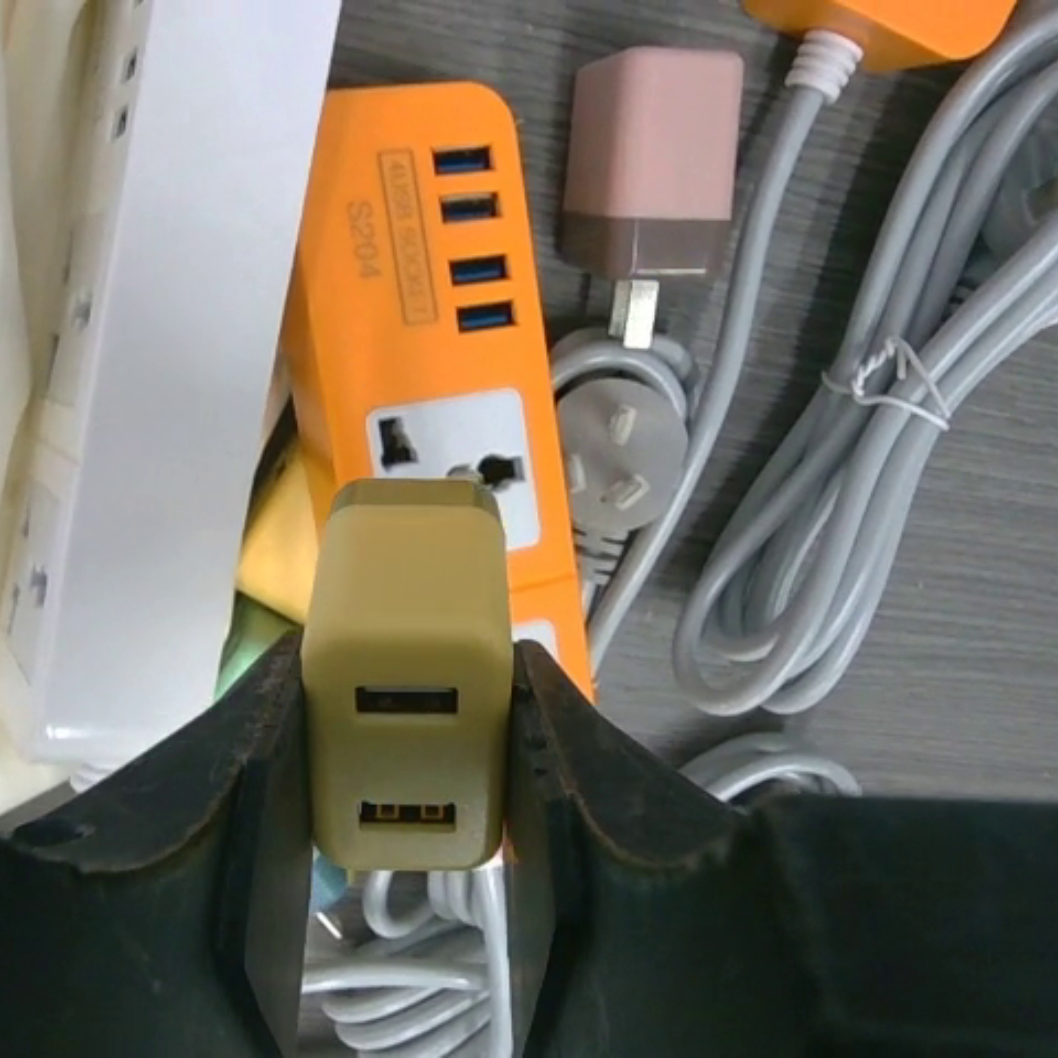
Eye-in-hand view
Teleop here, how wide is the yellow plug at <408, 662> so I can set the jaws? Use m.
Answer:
0.025 m
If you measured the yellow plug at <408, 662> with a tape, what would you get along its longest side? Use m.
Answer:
0.054 m
